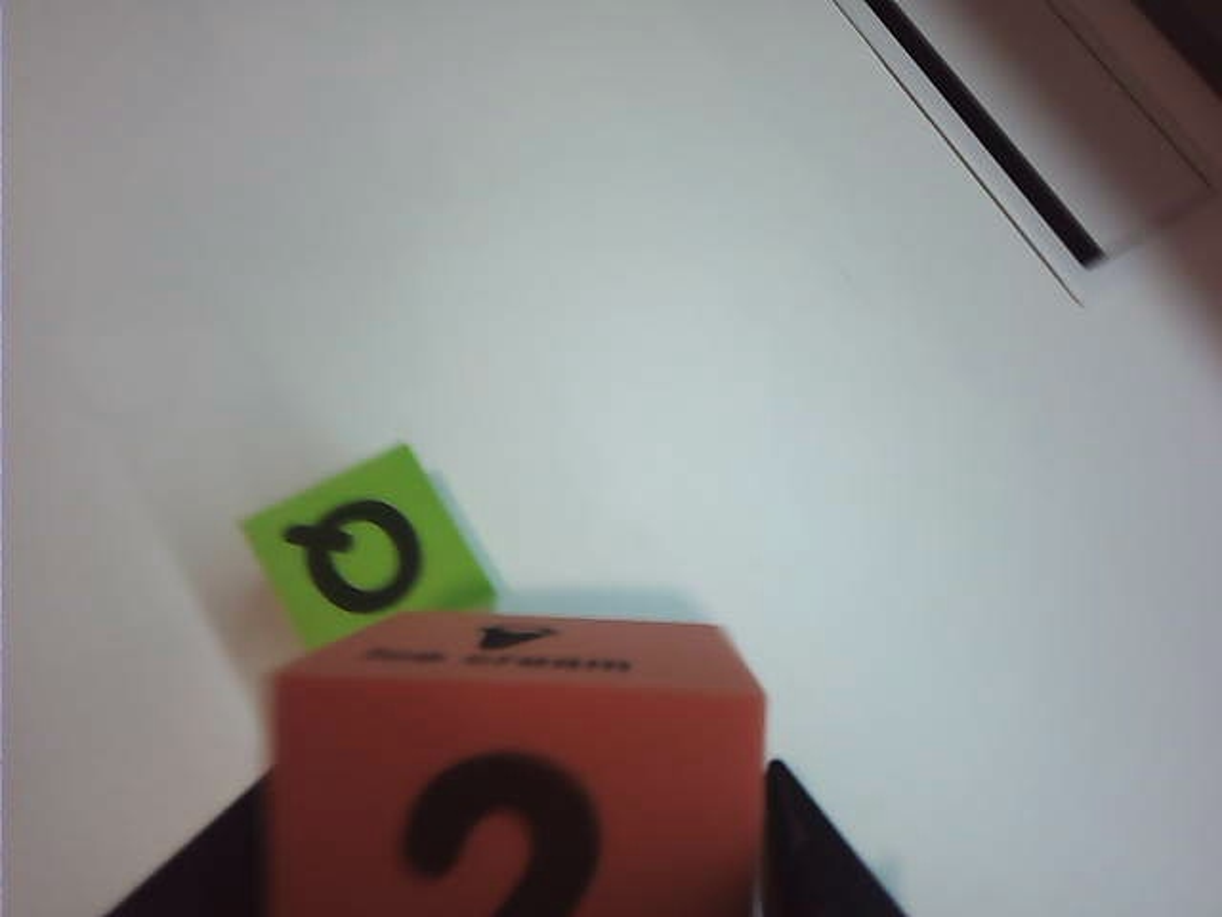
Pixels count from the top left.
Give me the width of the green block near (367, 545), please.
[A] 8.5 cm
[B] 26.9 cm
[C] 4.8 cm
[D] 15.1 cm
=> [C]
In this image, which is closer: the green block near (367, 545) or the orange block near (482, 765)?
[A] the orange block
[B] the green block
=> [A]
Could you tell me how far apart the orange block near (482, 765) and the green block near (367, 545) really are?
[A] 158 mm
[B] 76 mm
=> [A]
